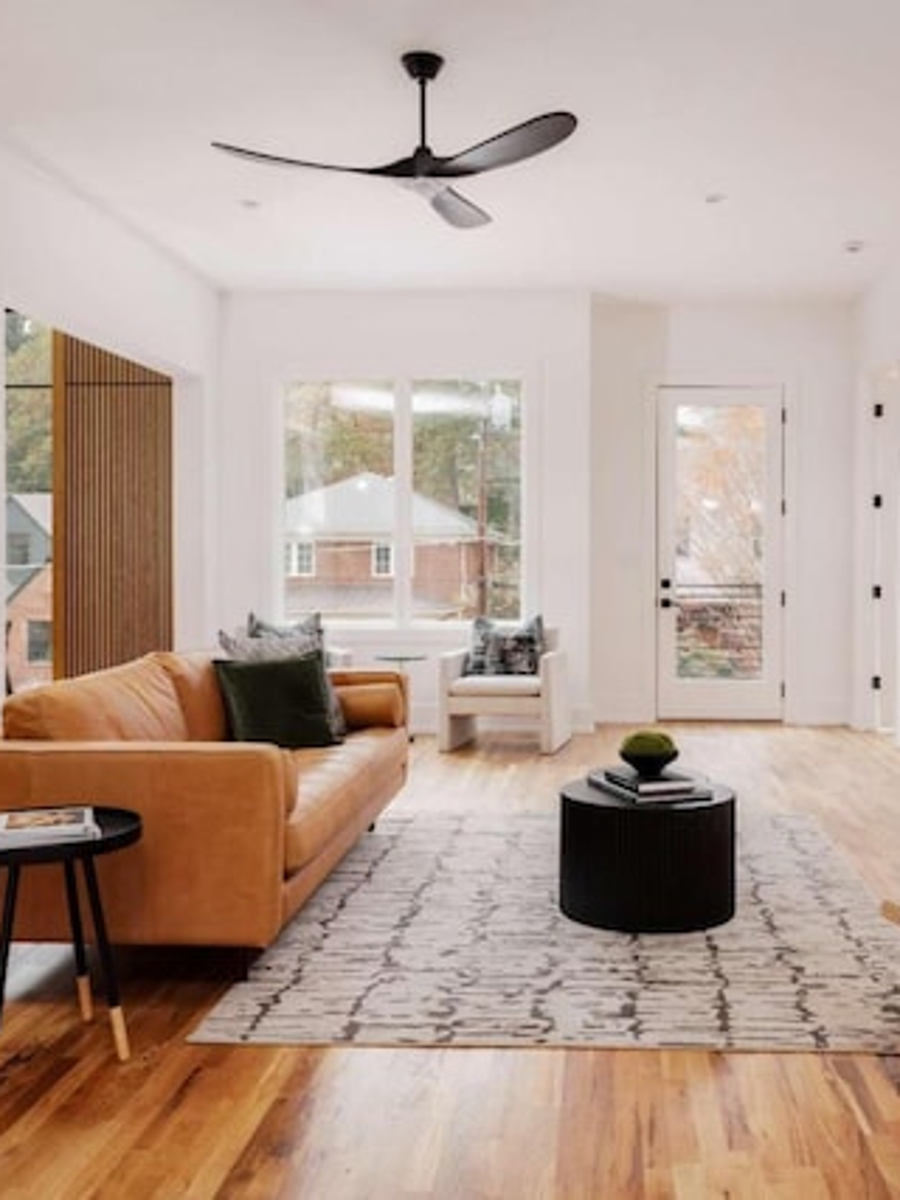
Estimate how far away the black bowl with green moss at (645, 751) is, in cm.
368.6
